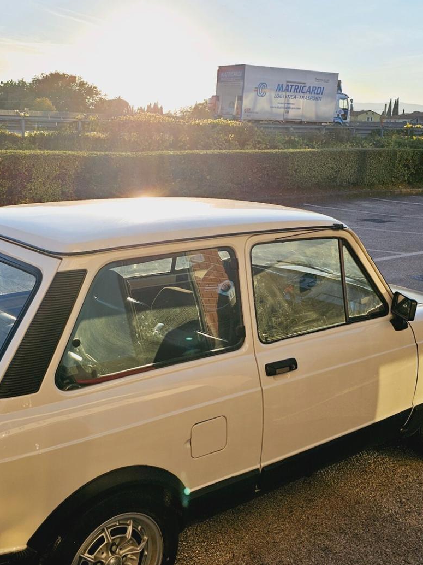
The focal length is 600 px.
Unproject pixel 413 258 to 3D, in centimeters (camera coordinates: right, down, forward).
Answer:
(330, -39, 1003)

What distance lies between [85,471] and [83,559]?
1.25ft

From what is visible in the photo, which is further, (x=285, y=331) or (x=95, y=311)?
(x=285, y=331)

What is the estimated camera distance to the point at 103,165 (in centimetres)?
1409

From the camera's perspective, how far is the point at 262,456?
2790mm

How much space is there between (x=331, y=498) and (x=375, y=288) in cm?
122

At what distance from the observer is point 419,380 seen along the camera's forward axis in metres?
3.51

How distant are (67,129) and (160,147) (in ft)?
9.77

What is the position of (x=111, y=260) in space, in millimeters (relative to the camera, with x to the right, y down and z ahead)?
(-390, -85, 2311)

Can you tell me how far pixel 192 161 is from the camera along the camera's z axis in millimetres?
15846

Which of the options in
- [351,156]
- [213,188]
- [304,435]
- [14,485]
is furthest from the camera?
[351,156]

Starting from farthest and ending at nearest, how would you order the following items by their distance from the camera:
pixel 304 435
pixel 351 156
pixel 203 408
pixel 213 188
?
pixel 351 156
pixel 213 188
pixel 304 435
pixel 203 408

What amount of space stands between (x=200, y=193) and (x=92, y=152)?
320 cm

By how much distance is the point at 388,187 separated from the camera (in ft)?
65.6

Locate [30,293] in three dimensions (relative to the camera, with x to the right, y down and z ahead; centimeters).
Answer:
(-68, 4, 221)

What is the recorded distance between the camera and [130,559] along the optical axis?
95.5 inches

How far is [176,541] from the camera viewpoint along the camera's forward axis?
256 cm

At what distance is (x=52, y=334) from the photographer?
84.2 inches

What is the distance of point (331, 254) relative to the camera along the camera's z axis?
10.3ft

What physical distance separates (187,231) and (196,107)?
35.7 metres

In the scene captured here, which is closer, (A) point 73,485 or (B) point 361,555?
(A) point 73,485

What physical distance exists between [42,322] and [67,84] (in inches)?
2750

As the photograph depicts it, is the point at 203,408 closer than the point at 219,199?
Yes
